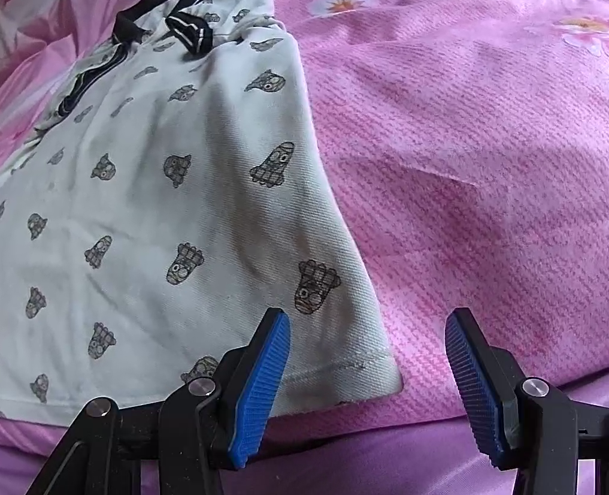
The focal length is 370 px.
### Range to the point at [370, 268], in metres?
0.14 metres.

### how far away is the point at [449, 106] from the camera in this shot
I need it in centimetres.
14 centimetres.

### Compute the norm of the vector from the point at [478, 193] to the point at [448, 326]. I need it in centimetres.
5 centimetres.

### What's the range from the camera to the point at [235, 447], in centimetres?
7 centimetres.

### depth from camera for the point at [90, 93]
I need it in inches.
12 inches.

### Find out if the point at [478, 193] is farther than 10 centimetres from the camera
Yes.

